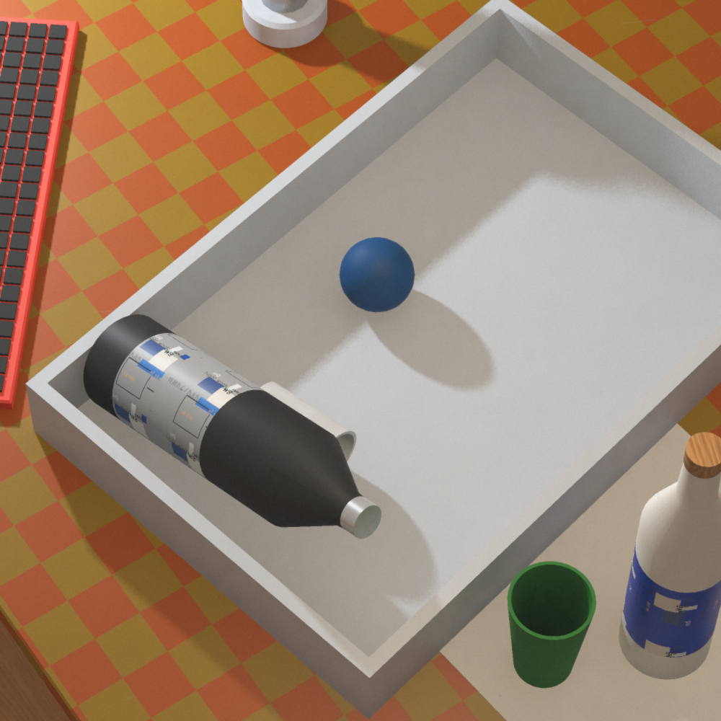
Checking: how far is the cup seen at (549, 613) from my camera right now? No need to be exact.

approx. 7ft

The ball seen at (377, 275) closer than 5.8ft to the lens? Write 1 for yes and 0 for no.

0

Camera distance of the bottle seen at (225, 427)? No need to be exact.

approx. 7ft

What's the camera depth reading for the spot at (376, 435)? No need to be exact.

approx. 8ft

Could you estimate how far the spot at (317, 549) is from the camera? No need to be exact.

approx. 7ft

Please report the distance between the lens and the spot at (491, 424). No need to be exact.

approx. 8ft

